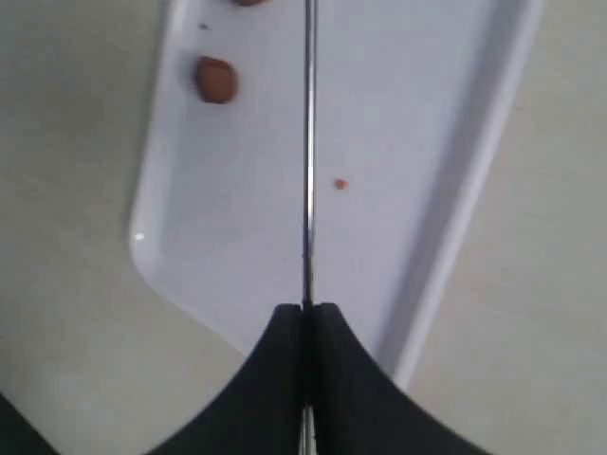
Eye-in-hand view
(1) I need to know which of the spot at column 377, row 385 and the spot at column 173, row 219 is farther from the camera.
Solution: The spot at column 173, row 219
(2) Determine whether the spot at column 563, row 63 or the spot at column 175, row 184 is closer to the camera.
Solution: The spot at column 563, row 63
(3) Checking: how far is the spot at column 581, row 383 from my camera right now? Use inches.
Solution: 7.4 in
